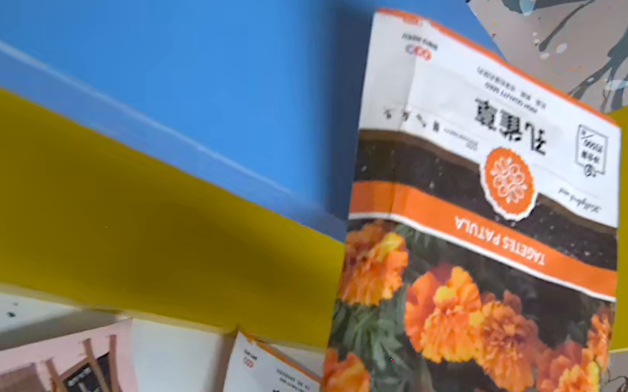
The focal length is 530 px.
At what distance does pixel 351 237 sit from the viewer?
15.4cm

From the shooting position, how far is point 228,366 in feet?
0.99

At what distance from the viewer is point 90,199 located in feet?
0.87

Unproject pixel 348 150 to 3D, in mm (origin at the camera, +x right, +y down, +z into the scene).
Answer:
(14, -15, 189)

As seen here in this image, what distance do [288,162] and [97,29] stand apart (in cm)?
5.8

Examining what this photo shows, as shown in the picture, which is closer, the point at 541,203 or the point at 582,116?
the point at 541,203

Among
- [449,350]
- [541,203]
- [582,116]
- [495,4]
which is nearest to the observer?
[449,350]

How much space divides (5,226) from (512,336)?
0.20 meters

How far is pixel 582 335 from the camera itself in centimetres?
16.7

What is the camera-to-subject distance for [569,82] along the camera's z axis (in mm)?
671

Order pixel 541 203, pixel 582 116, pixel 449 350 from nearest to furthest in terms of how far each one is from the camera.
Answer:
pixel 449 350, pixel 541 203, pixel 582 116

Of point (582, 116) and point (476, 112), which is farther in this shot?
point (582, 116)

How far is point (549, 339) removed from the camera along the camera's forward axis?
0.16 meters

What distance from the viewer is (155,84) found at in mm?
131

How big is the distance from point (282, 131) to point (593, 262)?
4.56 inches

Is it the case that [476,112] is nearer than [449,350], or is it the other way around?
[449,350]

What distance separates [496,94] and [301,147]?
0.07 m

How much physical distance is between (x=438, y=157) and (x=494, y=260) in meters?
0.04

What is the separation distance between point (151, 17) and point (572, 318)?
0.15 meters

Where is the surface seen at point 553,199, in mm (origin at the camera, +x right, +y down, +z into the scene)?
(85, 1, 178)

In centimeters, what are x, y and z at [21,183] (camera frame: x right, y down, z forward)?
(-11.8, -0.4, 24.4)

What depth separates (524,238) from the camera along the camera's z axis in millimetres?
168

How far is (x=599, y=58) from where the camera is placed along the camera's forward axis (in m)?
0.63
